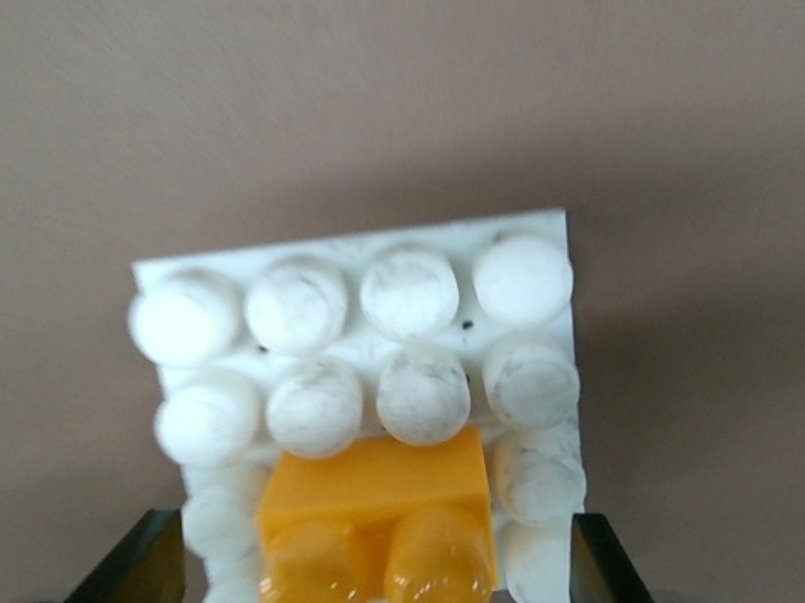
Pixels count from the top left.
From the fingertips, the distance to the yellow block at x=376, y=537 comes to 14 mm.
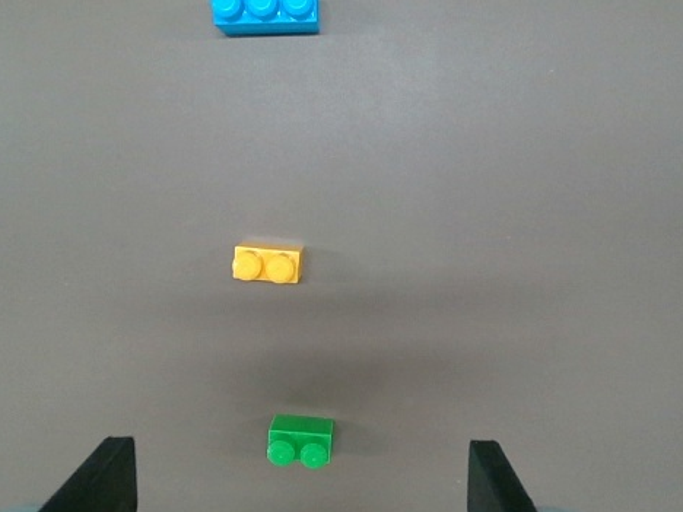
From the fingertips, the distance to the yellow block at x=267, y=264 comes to 370 mm.
